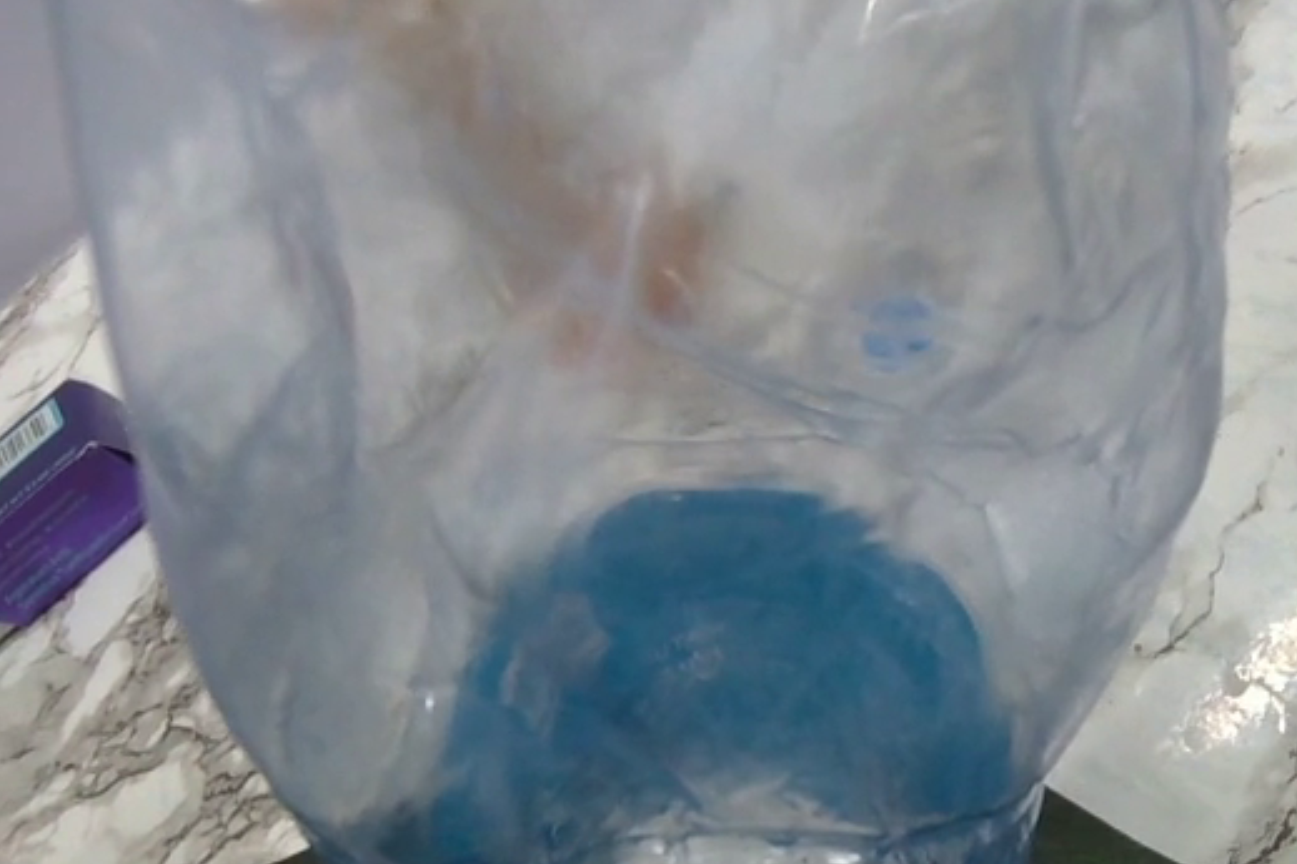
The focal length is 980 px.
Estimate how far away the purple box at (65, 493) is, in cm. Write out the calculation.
True size ≈ 8.4 cm
Endpoints: (65, 384), (65, 594)
Size in the image = 594 - 384 = 210 px
Distance from the camera = focal length × true size / size in the image = 980 × 8.4 / 210 = 39.2 cm
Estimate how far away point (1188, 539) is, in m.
0.251
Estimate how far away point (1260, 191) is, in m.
0.288
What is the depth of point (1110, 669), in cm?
24.9
